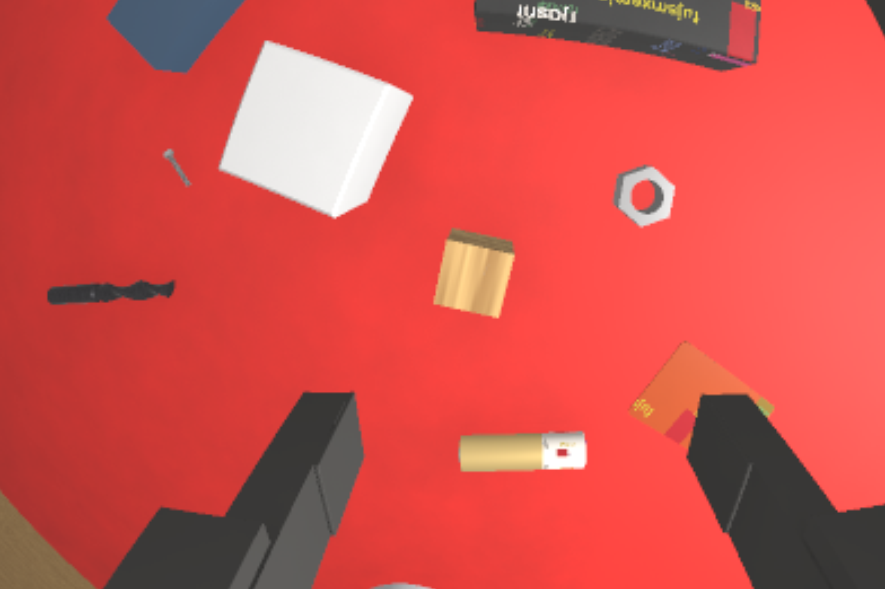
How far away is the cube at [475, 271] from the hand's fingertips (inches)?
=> 4 in
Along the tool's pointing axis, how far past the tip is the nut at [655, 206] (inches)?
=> 5 in
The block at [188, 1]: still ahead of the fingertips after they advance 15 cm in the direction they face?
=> no
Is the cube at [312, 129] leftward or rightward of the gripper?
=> left
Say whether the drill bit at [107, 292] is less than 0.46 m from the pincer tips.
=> yes
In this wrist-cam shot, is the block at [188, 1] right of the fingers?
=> no
